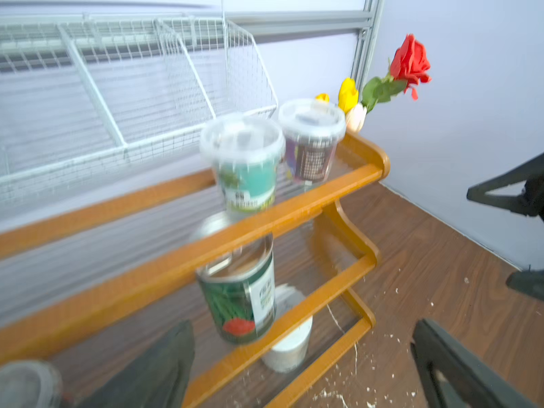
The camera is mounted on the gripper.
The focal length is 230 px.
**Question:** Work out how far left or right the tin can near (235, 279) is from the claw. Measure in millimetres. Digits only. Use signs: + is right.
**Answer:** -52

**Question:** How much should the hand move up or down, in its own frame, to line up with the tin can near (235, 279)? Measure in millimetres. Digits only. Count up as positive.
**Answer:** -48

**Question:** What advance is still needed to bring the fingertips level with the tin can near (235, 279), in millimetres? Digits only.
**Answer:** 75

